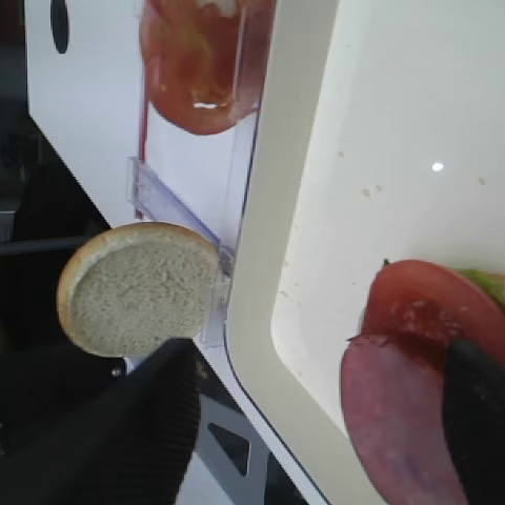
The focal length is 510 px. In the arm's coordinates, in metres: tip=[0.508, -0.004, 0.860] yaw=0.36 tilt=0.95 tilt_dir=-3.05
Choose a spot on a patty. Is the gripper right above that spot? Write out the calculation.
Patty: at (398, 422)
Spot straight below the gripper: (428, 343)
Error right in the picture ≈ -0.011 m
Error up in the picture ≈ -0.028 m
Picture right, in the arm's axes = (cos(yaw), sin(yaw)) = (cos(0.36), sin(0.36)) = (0.936, 0.352)
Picture up, in the arm's axes = (-sin(yaw), cos(yaw)) = (-0.352, 0.936)
Move = error right · picture right + error up · picture up = -0.011 · (0.936, 0.352) + (-0.028) · (-0.352, 0.936) = (0.000, -0.030) m
New position = tip + move = (0.508, -0.004) + (0.000, -0.030) = (0.508, -0.034) m
Distance to move = √(0.000² + (-0.030)²) = 0.030 m
Lined up (within 0.02 m)? 0.030 ≥ 0.02, so no
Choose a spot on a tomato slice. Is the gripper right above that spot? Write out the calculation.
Tomato slice: at (435, 306)
Spot straight below the gripper: (428, 343)
Error right in the picture ≈ -0.008 m
Error up in the picture ≈ 0.006 m
Picture right, in the arm's axes = (cos(yaw), sin(yaw)) = (cos(0.36), sin(0.36)) = (0.936, 0.352)
Picture up, in the arm's axes = (-sin(yaw), cos(yaw)) = (-0.352, 0.936)
Move = error right · picture right + error up · picture up = -0.008 · (0.936, 0.352) + 0.006 · (-0.352, 0.936) = (-0.010, 0.003) m
New position = tip + move = (0.508, -0.004) + (-0.010, 0.003) = (0.498, -0.001) m
Distance to move = √((-0.010)² + 0.003²) = 0.010 m
Lined up (within 0.02 m)? 0.010 < 0.02, so yes
